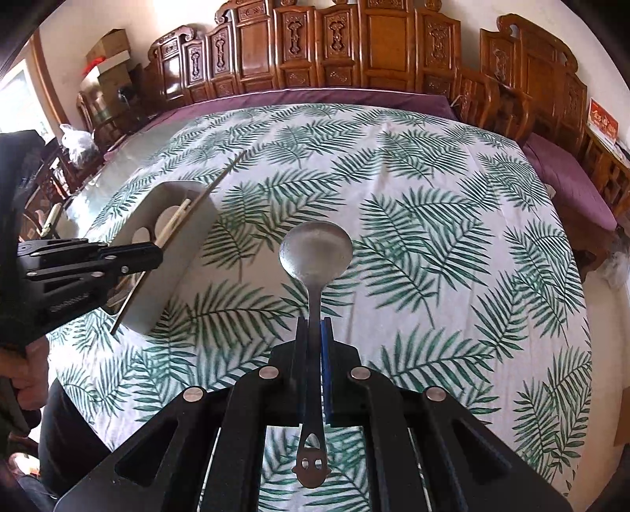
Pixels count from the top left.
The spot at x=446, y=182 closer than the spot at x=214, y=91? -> yes
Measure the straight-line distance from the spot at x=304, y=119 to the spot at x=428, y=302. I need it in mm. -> I get 467 millimetres.
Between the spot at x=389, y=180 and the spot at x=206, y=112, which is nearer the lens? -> Pretty sure it's the spot at x=389, y=180.
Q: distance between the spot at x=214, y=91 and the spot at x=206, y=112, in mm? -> Around 330 millimetres, point to point.
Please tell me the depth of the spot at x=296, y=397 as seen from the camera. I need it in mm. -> Depth: 72 millimetres.
